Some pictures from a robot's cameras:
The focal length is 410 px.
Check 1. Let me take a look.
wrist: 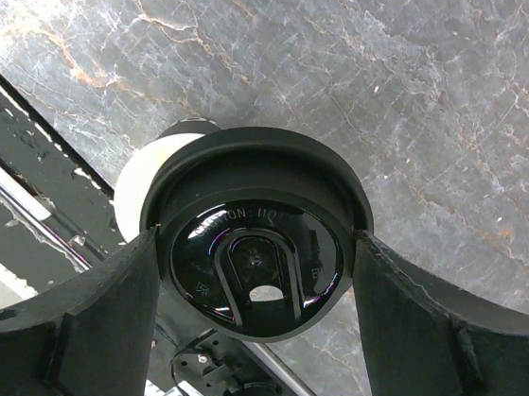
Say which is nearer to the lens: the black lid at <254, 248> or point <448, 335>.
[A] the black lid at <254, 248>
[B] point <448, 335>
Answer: [B] point <448, 335>
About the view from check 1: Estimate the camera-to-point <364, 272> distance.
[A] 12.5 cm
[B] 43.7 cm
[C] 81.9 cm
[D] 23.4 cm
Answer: [A] 12.5 cm
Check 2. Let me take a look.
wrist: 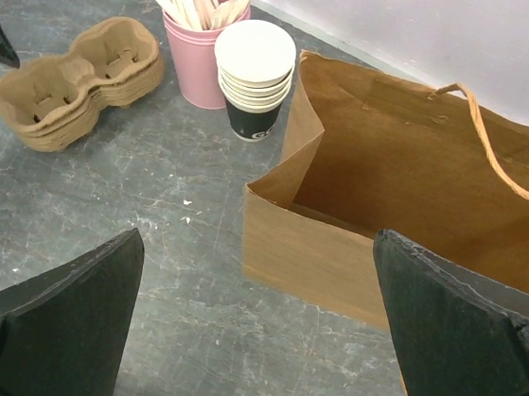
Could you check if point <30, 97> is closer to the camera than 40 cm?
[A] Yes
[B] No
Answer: [B] No
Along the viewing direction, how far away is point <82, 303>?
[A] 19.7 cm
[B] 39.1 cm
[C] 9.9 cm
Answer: [C] 9.9 cm
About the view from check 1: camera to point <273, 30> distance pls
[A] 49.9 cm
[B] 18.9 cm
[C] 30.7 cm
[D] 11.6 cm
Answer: [C] 30.7 cm
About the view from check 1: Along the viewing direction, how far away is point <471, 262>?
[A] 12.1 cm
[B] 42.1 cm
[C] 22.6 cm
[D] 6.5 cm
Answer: [B] 42.1 cm
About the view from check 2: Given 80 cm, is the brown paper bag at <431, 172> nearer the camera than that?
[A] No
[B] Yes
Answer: [B] Yes
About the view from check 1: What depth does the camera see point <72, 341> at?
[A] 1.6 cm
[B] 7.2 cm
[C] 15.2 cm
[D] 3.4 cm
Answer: [B] 7.2 cm
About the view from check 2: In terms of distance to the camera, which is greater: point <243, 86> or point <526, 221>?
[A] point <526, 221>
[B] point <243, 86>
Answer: [B] point <243, 86>
